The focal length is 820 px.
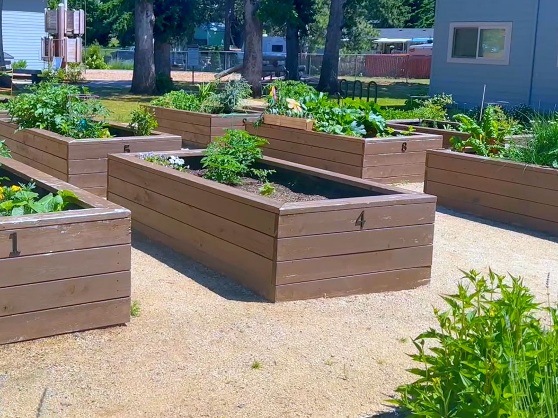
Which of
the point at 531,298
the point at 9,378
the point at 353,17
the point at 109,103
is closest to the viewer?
the point at 531,298

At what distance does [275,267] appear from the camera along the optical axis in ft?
16.9

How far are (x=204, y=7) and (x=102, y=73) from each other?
1162 centimetres

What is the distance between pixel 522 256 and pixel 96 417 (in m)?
4.22

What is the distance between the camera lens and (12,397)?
12.1ft

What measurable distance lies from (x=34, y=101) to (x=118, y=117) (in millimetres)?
6633

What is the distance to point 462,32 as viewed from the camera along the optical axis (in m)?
19.1

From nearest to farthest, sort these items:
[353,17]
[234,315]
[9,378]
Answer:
[9,378] < [234,315] < [353,17]

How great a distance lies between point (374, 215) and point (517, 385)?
2.60m

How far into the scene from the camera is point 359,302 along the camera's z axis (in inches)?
210

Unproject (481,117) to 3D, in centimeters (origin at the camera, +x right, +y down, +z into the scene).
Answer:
(262, -119, 1074)

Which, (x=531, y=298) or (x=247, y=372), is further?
(x=247, y=372)

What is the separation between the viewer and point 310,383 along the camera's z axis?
4.01m

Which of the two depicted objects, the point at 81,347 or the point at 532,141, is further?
the point at 532,141

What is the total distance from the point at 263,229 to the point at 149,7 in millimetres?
18549

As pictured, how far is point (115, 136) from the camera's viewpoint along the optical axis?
29.8 ft

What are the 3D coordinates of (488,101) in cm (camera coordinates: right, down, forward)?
(464, -238, 1841)

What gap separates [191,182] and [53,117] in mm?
3533

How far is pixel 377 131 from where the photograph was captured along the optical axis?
388 inches

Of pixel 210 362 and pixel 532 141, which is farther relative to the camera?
pixel 532 141

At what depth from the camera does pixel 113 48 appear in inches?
2078

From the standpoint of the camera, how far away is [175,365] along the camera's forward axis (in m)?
4.15

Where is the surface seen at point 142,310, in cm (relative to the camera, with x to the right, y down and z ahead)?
(-83, 62, 498)
